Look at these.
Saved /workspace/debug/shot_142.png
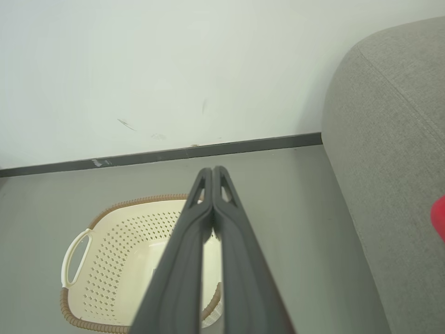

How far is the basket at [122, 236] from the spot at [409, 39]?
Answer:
Roughly 61.2 centimetres.
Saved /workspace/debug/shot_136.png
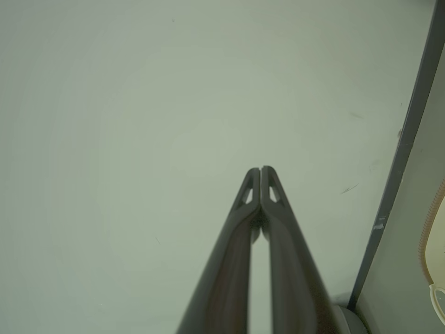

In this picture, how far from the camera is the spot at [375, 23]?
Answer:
About 42.3 centimetres from the camera.
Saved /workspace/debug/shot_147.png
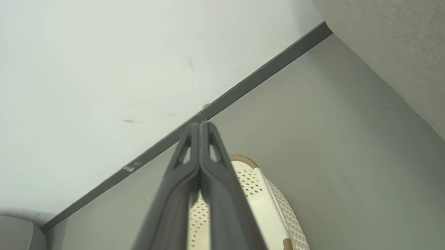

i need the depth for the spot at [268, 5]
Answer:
Roughly 53.4 centimetres from the viewpoint.
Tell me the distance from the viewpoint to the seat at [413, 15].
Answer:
About 23.6 centimetres.
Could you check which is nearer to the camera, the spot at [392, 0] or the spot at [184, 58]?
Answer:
That would be the spot at [392, 0].
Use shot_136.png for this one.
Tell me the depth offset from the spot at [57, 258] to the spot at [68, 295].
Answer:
Roughly 13.0 centimetres farther from the camera.
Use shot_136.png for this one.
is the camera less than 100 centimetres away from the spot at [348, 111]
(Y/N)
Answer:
Y
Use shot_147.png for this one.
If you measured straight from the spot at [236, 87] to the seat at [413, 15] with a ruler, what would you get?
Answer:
47.1 centimetres or so.
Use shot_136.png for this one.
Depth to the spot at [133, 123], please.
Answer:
Estimated at 53.9 centimetres.
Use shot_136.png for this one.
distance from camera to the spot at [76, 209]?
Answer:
Roughly 66.5 centimetres.
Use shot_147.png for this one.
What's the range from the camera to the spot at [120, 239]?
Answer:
75.3 centimetres, roughly.
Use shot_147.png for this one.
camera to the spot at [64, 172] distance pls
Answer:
That's 82.3 centimetres.
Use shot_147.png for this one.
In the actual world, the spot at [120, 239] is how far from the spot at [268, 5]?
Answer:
Estimated: 75.0 centimetres.
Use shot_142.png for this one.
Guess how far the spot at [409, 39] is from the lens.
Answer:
Approximately 31.9 centimetres.
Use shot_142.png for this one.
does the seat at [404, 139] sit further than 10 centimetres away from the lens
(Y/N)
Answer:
Y
